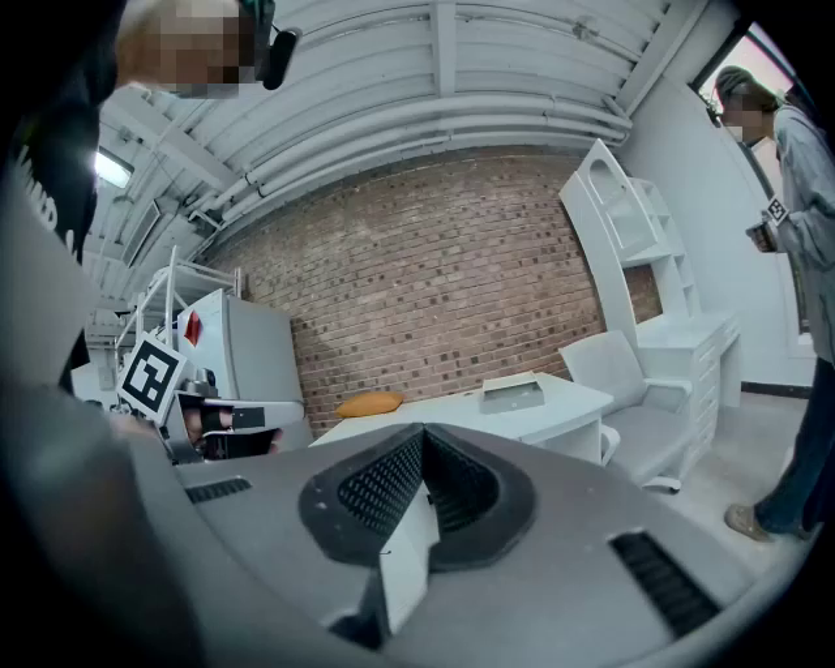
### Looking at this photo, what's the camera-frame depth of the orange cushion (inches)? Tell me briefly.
Somewhere near 42.2 inches.

